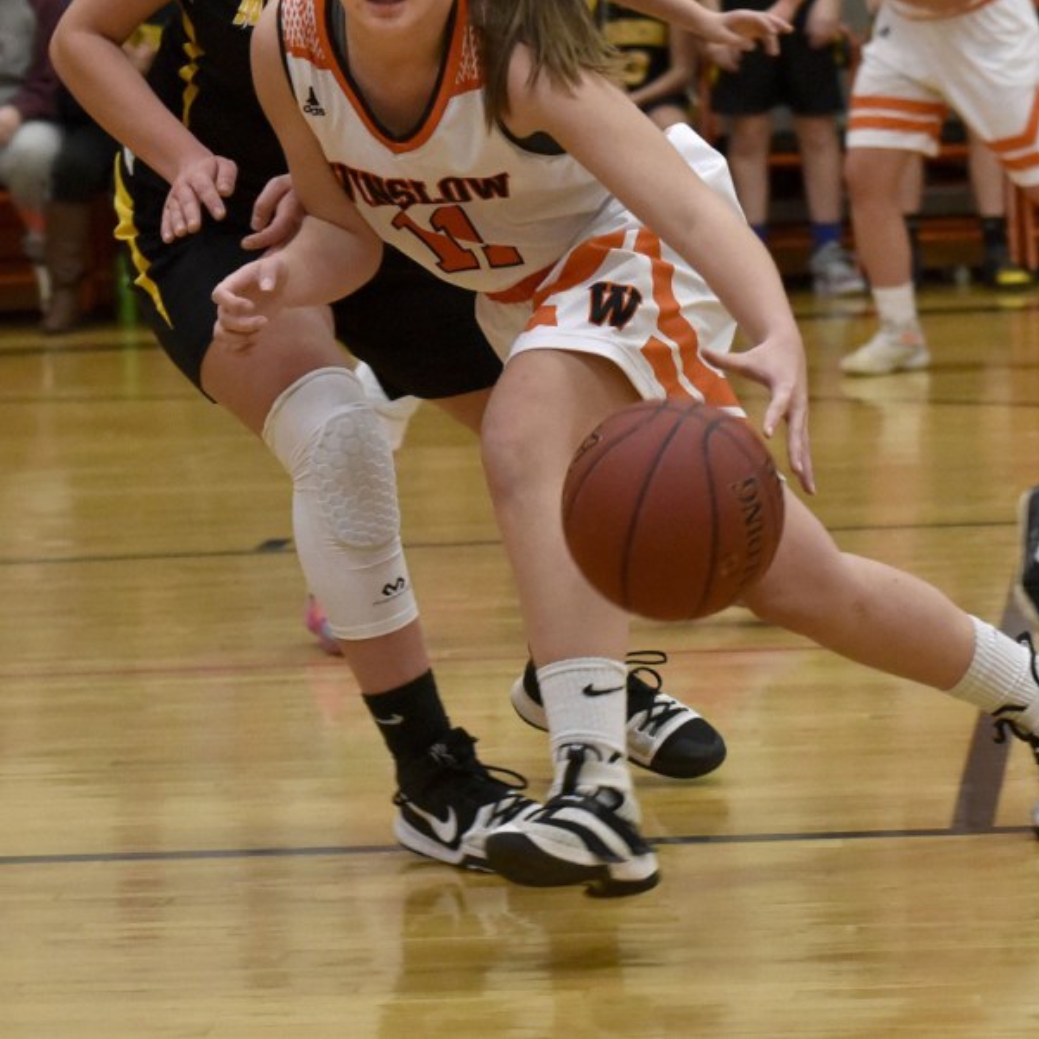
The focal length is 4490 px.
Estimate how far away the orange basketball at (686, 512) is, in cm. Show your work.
Edges: (562, 512), (784, 512)
Real span ≈ 25.3 cm
Span in the image = 784 − 562 = 222 px
Depth = focal length × real span / span in the image = 4490 × 25.3 / 222 = 511.7 cm
